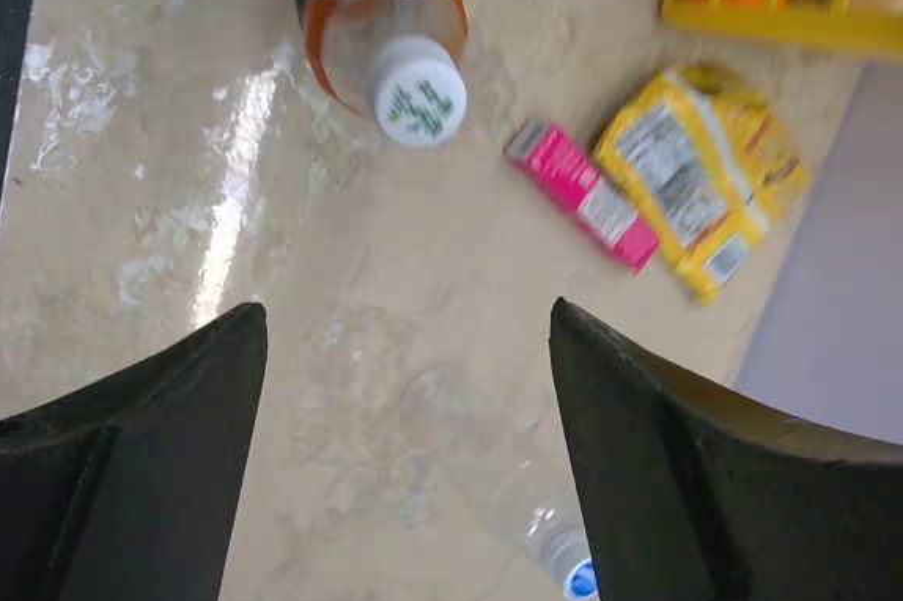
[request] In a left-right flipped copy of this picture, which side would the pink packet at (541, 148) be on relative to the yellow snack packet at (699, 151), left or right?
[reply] right
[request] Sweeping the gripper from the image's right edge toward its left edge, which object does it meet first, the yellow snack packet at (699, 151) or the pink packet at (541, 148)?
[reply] the yellow snack packet
